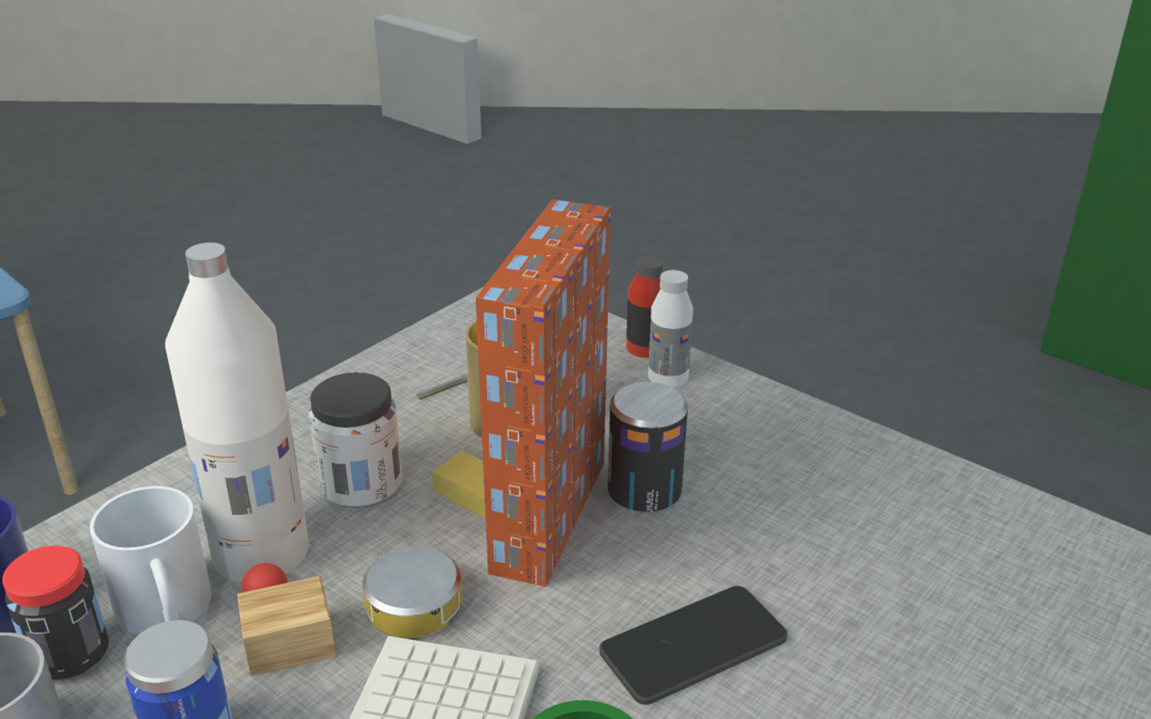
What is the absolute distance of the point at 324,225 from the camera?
344.1 cm

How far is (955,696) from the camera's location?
3.032 feet

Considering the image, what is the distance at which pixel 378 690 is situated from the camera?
903 mm

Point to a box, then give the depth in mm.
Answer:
[543,386], 910 mm

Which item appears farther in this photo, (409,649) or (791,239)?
(791,239)

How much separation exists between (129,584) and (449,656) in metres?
0.271

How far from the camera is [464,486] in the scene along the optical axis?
1109 mm

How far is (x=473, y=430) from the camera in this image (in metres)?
1.225

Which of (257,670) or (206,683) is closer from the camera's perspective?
(206,683)

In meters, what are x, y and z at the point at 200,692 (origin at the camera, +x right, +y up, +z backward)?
(-0.270, -0.240, -0.824)

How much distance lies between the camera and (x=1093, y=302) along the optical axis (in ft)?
8.911

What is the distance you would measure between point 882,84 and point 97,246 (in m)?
2.782

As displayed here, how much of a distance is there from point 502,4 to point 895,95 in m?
1.495

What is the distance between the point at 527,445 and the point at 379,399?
7.88 inches

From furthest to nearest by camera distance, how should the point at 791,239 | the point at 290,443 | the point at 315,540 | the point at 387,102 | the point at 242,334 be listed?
1. the point at 387,102
2. the point at 791,239
3. the point at 315,540
4. the point at 290,443
5. the point at 242,334

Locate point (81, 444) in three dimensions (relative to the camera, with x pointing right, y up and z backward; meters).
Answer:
(-1.082, -0.186, -2.506)

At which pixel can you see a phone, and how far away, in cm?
[691,643], 95.9 cm

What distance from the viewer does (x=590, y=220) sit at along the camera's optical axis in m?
1.001

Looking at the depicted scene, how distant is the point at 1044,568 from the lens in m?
1.052
